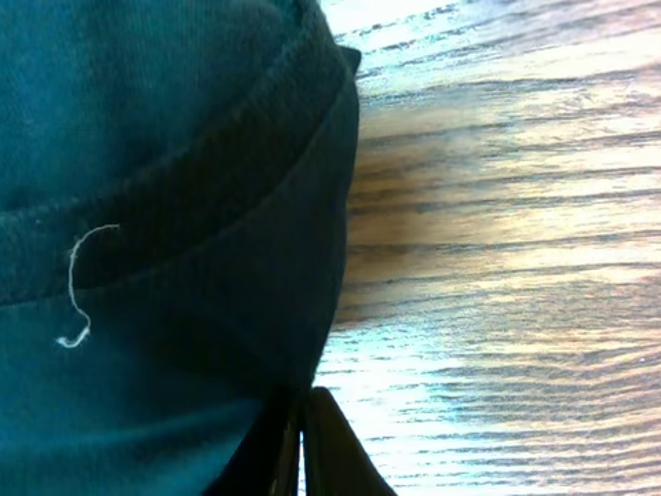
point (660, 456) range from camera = 123 millimetres
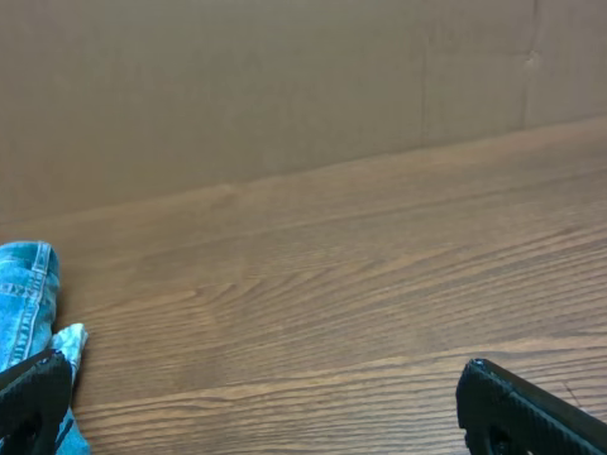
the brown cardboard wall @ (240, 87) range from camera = 553 millimetres
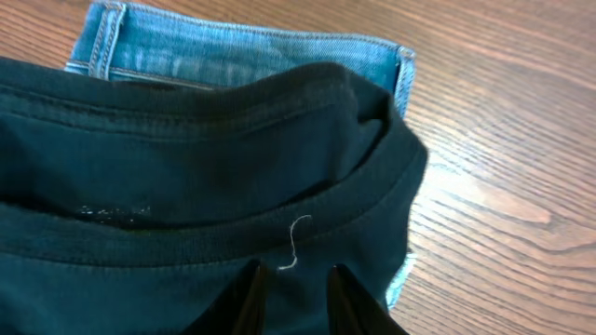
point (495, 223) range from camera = 215 millimetres
